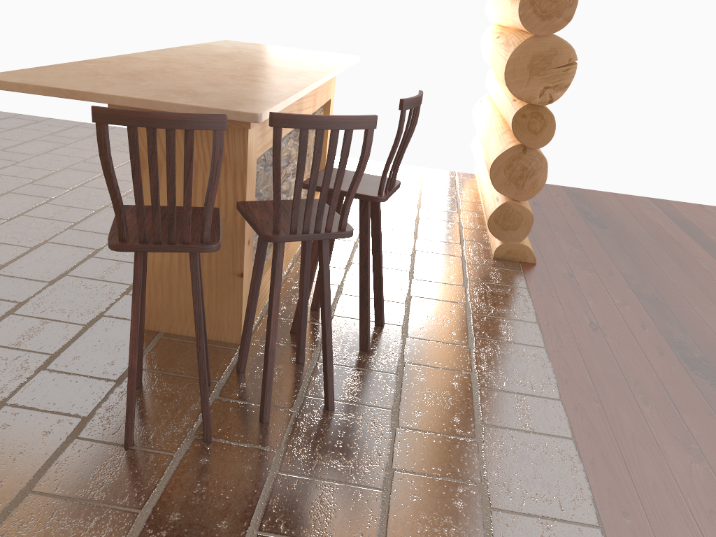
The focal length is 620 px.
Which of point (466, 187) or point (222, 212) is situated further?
point (466, 187)

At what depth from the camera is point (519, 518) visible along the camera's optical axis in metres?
2.31

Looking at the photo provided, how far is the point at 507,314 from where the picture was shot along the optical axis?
3878mm

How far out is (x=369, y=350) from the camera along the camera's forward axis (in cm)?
330

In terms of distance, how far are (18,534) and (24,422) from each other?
1.97ft

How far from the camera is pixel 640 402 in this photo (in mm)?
3116

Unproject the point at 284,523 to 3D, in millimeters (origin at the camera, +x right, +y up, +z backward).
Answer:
(-258, -892, -2171)

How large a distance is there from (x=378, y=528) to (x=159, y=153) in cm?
189

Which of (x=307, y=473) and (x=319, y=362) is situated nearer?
(x=307, y=473)

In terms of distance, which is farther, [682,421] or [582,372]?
[582,372]

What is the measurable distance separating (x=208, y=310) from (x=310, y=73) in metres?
1.60

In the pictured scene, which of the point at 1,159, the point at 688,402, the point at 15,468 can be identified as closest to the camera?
the point at 15,468

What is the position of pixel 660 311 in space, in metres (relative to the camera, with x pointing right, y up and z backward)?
(2.03, -0.29, -4.16)

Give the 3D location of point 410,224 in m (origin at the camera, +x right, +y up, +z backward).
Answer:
(0.45, 0.38, -5.28)

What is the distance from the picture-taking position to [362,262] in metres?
3.15

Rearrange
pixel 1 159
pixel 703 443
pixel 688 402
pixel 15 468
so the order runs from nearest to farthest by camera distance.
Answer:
1. pixel 15 468
2. pixel 703 443
3. pixel 688 402
4. pixel 1 159

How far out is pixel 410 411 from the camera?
285cm

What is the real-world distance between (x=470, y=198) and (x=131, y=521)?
4.79 meters

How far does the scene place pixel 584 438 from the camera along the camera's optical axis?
2.79 m

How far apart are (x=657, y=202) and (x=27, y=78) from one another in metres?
6.33

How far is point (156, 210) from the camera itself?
6.84ft

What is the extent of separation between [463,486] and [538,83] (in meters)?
2.82

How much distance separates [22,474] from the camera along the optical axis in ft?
7.39
